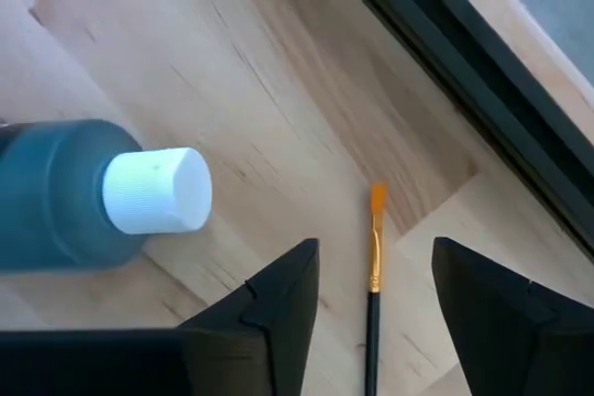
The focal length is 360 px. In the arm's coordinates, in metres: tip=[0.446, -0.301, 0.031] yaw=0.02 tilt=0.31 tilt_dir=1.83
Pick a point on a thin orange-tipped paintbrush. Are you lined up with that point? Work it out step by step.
Thin orange-tipped paintbrush: at (377, 187)
Going straight down, the gripper lands at: (383, 237)
Offset right in the image ~ -0.003 m
Offset up in the image ~ 0.020 m
Image right, in the arm's axes = (cos(yaw), sin(yaw)) = (cos(0.02), sin(0.02)) = (1.000, 0.020)
Image up, in the arm's axes = (-sin(yaw), cos(yaw)) = (-0.020, 1.000)
Move = offset right * image right + offset up * image up = -0.003 * (1.000, 0.020) + 0.020 * (-0.020, 1.000) = (-0.003, 0.020) m
Target = tip + move = (0.446, -0.301) + (-0.003, 0.020) = (0.443, -0.281) m
Distance to move = sqrt((-0.003)**2 + 0.020**2) = 0.02022 m
Lined up (within 0.02 m)? 0.02022 >= 0.02, so no
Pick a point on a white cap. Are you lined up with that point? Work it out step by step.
White cap: at (157, 187)
Going straight down, the gripper lands at: (383, 237)
Offset right in the image ~ -0.069 m
Offset up in the image ~ 0.021 m
Image right, in the arm's axes = (cos(yaw), sin(yaw)) = (cos(0.02), sin(0.02)) = (1.000, 0.020)
Image up, in the arm's axes = (-sin(yaw), cos(yaw)) = (-0.020, 1.000)
Move = offset right * image right + offset up * image up = -0.069 * (1.000, 0.020) + 0.021 * (-0.020, 1.000) = (-0.069, 0.020) m
Target = tip + move = (0.446, -0.301) + (-0.069, 0.020) = (0.377, -0.281) m
Distance to move = sqrt((-0.069)**2 + 0.020**2) = 0.072 m
Lined up (within 0.02 m)? 0.072 >= 0.02, so no
